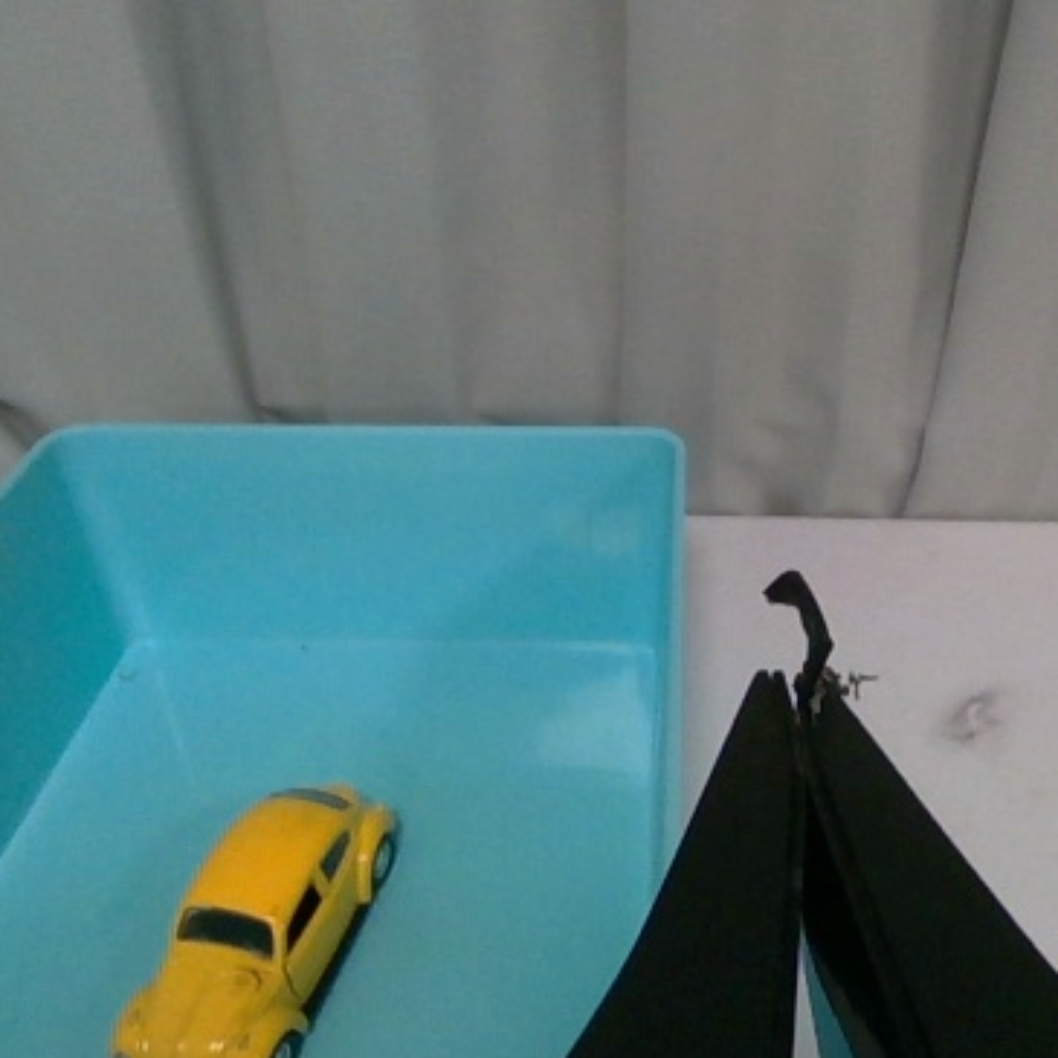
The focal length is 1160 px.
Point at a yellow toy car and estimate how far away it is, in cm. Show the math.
Position in the image: (210, 1039)
Edges: (179, 912), (319, 982)
Apparent size = √((319 - 179)² + (982 - 912)²) = 157 px
Physical size ≈ 4.5 cm
Depth = focal length × physical size / apparent size = 1160 × 4.5 / 157 = 33.2 cm
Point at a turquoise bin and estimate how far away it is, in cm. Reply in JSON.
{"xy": [184, 621], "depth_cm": 48.1}
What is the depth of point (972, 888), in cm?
7.3
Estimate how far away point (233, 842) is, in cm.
34.6
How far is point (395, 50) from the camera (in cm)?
41.5
